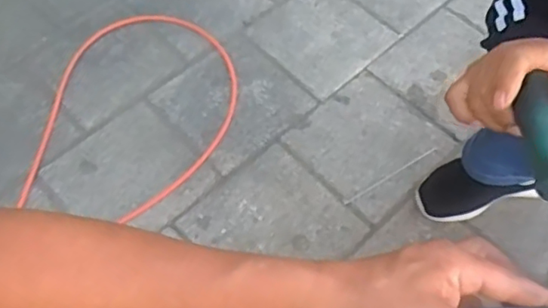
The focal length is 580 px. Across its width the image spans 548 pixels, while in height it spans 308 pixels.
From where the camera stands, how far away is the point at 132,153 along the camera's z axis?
1038mm

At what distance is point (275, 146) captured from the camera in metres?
1.050

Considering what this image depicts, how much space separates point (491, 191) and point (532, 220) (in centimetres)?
11.1

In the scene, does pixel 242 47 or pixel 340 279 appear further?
pixel 242 47

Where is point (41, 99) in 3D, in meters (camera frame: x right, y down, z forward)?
(-0.435, -0.103, 1.087)

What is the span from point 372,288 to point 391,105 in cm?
82.5

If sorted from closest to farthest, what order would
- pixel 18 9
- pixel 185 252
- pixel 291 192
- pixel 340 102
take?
pixel 185 252 < pixel 291 192 < pixel 340 102 < pixel 18 9

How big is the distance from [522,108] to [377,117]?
2.111 feet

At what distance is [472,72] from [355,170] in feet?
1.746

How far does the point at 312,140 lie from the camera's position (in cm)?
105.9

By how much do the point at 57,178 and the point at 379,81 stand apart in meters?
0.632

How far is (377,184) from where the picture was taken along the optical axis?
101.6 cm

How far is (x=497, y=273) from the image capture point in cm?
36.1

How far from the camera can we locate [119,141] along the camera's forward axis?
3.449 ft

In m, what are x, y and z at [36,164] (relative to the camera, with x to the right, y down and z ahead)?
(-0.411, 0.018, 1.005)

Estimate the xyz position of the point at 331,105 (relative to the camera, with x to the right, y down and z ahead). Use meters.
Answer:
(0.110, -0.093, 1.106)

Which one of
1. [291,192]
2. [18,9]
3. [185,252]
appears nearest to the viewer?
[185,252]

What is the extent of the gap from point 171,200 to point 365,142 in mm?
364

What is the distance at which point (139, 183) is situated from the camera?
1.010 metres

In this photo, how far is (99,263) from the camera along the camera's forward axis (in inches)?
12.46

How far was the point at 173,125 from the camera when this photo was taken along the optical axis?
3.522ft

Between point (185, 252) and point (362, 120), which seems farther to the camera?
point (362, 120)
